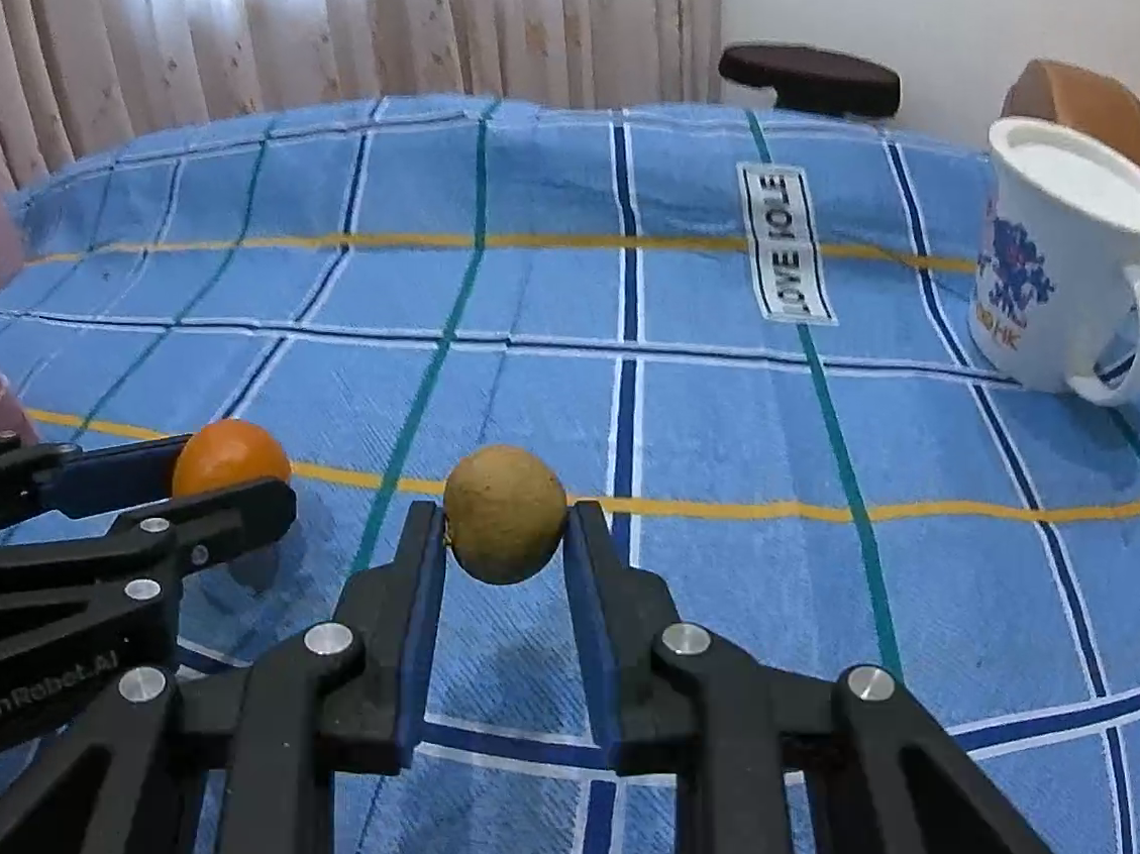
Width of the small yellow-brown fruit please. (in millimetres) No need to be exact. Digits only. Answer: 23
Looking at this photo, what's the depth of the small yellow-brown fruit in millimetres? No need to be exact. Digits only. Answer: 110
